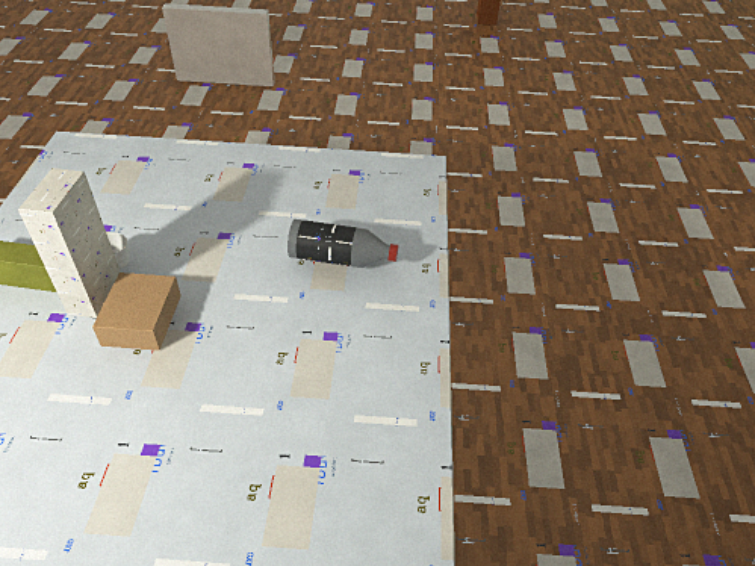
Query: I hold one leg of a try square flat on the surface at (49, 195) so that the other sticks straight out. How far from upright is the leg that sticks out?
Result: roughly 0 degrees
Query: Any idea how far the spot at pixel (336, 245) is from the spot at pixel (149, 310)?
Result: roughly 31.9 cm
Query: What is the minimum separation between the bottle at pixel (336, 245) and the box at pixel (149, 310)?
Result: roughly 19.0 cm
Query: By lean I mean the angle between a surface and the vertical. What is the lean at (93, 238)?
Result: roughly 0 degrees
